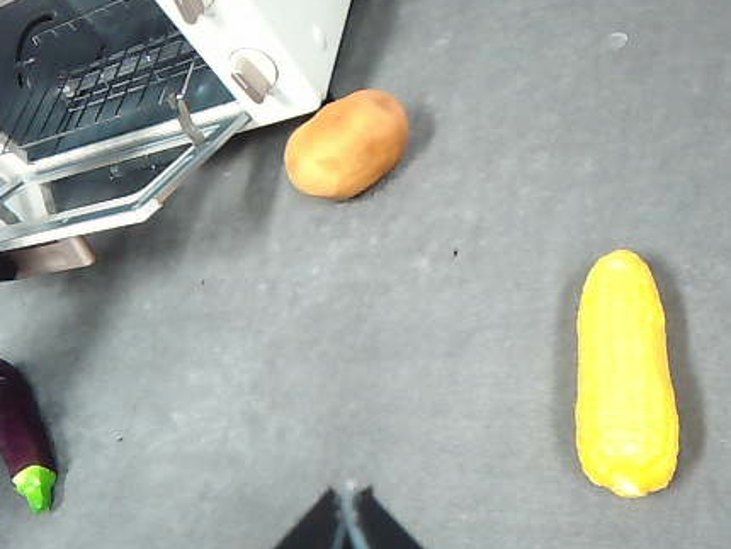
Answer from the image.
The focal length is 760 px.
Hey, is the hand aimed at the potato seen at (352, 140) to within about 0.009 m? (Y/N) -> N.
fingertips to the potato seen at (352, 140), forward component along the tool axis only, in metres? No need to be exact. -> 0.42 m.
